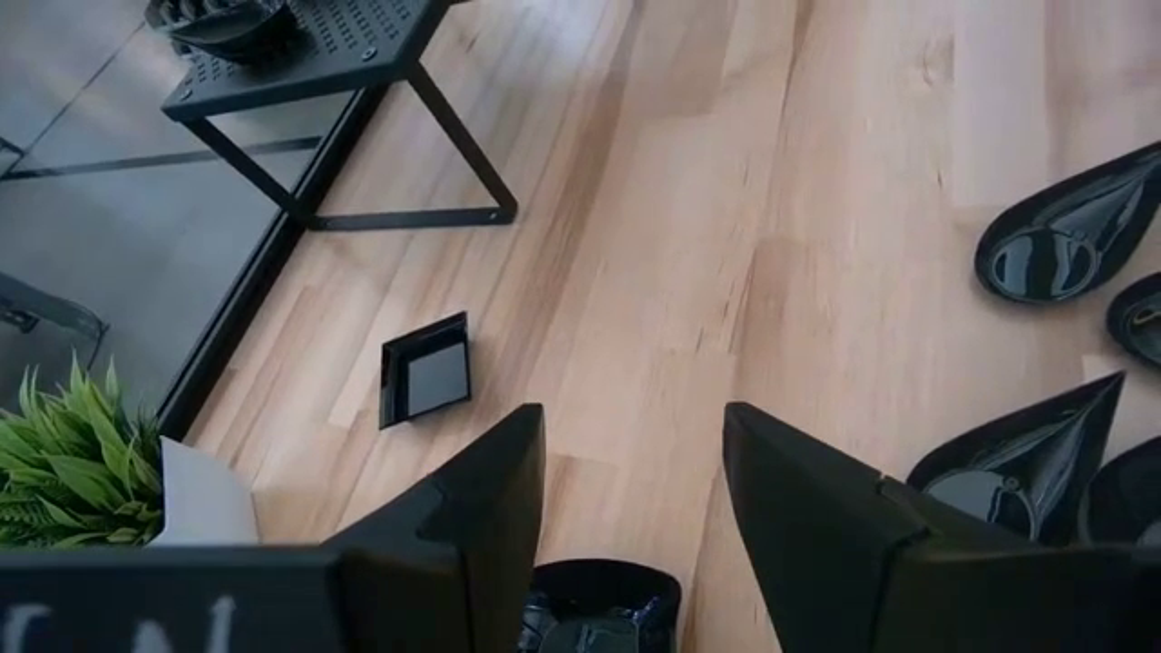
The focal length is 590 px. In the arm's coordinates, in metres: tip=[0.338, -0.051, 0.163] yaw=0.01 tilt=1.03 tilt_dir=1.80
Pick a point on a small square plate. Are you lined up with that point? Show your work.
Small square plate: at (425, 381)
Going straight down, the gripper lands at: (749, 614)
Offset right in the image ≈ -0.173 m
Offset up in the image ≈ 0.142 m
Image right, in the arm's axes = (cos(yaw), sin(yaw)) = (cos(0.01), sin(0.01)) = (1.000, 0.010)
Image up, in the arm's axes = (-sin(yaw), cos(yaw)) = (-0.010, 1.000)
Move = offset right × image right + offset up × image up = -0.173 × (1.000, 0.010) + 0.142 × (-0.010, 1.000) = (-0.174, 0.140) m
New position = tip + move = (0.338, -0.051) + (-0.174, 0.140) = (0.164, 0.089) m
Distance to move = √((-0.174)² + 0.140²) = 0.223 m
Lined up (within 0.02 m)? 0.223 ≥ 0.02, so no
